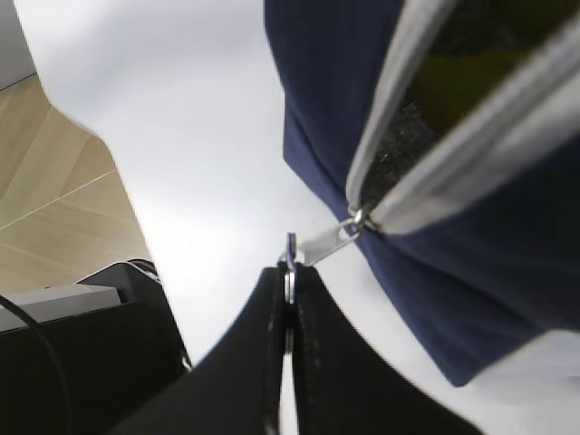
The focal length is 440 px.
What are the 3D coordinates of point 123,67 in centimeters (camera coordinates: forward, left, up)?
(27.8, 10.4, 8.3)

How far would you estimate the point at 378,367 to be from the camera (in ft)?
0.238

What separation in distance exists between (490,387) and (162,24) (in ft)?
0.898

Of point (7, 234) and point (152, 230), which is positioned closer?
point (152, 230)

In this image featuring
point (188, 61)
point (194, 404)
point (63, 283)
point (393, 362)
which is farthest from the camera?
point (63, 283)

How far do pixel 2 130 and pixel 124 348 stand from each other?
0.802m

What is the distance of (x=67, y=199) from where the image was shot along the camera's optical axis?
41.98 inches

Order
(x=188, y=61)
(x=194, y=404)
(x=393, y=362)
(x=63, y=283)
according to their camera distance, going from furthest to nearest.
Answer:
(x=63, y=283), (x=188, y=61), (x=393, y=362), (x=194, y=404)

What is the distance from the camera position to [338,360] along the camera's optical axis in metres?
0.075

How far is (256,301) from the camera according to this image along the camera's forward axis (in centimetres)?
9.6

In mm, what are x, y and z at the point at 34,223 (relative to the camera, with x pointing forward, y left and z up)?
(1063, 609, -53)

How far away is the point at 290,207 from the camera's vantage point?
9.38 inches

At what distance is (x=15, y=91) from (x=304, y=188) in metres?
1.245

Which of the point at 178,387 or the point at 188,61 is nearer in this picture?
the point at 178,387

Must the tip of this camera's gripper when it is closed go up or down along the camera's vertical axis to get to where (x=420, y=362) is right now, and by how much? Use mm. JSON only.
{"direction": "down", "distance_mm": 52}

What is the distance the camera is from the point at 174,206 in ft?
0.797

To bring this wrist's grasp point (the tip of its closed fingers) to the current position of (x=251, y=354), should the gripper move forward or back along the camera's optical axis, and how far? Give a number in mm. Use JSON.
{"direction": "back", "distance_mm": 45}

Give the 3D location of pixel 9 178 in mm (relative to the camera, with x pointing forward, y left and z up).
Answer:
(1118, 704, 55)

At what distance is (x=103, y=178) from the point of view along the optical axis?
3.505 ft

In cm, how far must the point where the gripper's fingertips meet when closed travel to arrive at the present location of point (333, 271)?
11.6

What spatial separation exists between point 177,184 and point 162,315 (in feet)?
2.091

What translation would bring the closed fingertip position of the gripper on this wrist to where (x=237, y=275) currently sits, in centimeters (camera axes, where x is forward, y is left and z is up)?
(10.9, 2.7, -1.3)

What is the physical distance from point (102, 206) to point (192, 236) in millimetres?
898

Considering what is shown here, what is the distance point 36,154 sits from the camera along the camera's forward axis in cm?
112.2

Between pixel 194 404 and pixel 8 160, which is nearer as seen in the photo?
pixel 194 404

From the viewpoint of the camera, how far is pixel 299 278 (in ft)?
0.347

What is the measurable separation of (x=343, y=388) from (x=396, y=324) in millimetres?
164
